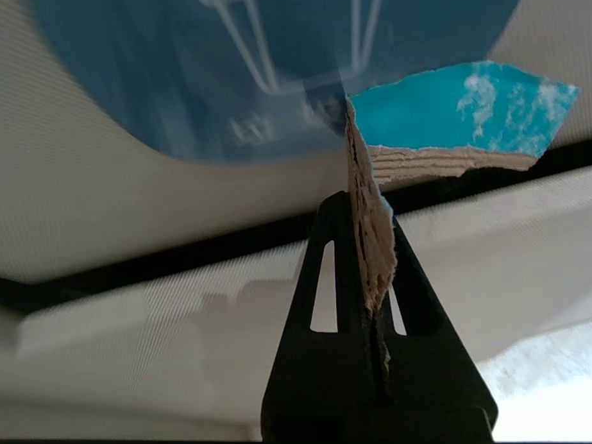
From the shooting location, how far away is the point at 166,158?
0.13 meters

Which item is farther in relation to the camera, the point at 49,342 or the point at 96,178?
the point at 49,342

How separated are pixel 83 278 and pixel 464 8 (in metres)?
0.18

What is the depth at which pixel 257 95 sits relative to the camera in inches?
4.52

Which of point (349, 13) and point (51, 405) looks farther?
point (51, 405)

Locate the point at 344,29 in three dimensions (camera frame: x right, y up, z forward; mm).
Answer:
(12, 47, 103)

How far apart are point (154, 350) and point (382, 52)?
19.4 cm

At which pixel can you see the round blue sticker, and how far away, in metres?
(214, 73), 0.104 metres

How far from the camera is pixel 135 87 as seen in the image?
102mm

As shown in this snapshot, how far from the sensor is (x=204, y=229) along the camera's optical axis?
174 mm

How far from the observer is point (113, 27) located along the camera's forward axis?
0.09 metres

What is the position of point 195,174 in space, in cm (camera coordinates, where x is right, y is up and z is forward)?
(-3.3, 1.6, 13.9)

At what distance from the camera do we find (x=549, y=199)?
0.19 m

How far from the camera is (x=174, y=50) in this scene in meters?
0.10

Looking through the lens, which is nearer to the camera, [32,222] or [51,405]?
[32,222]

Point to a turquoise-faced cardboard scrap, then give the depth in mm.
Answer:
(451, 121), 131 mm

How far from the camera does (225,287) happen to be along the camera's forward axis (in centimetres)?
18.9

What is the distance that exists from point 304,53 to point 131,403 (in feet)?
1.00
